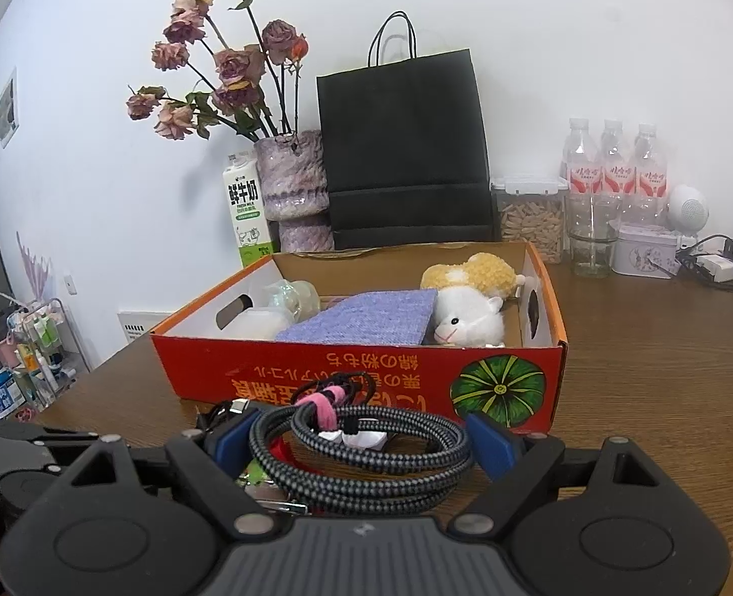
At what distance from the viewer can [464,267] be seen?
36.7 cm

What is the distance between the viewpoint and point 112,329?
4.061 feet

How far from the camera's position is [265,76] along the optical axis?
584 mm

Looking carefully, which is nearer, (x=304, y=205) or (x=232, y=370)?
(x=232, y=370)

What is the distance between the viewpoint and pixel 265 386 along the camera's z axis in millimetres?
271

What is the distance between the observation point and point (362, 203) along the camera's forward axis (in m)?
0.584

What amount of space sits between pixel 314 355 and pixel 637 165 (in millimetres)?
578

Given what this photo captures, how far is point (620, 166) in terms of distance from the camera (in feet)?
1.540

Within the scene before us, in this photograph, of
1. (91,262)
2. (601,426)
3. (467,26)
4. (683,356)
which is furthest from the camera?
(91,262)

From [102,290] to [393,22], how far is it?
4.276ft

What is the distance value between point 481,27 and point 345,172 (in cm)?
35.9

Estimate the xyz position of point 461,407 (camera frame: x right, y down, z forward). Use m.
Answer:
(0.061, 0.069, 0.226)

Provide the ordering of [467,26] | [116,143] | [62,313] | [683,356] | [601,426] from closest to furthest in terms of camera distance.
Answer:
[601,426]
[683,356]
[467,26]
[116,143]
[62,313]

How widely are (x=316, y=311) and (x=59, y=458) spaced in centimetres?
30.0

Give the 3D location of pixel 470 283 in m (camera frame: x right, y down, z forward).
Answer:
(0.100, -0.015, 0.352)

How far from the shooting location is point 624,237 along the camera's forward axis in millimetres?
436

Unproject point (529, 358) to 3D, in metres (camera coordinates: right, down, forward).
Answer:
(0.093, 0.034, 0.198)

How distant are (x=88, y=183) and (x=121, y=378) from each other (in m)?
1.028

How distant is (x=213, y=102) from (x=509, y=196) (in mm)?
556

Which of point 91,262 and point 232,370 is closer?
point 232,370

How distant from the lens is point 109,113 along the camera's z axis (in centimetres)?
83.8

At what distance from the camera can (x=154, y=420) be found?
29.5cm

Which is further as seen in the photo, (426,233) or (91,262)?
(91,262)
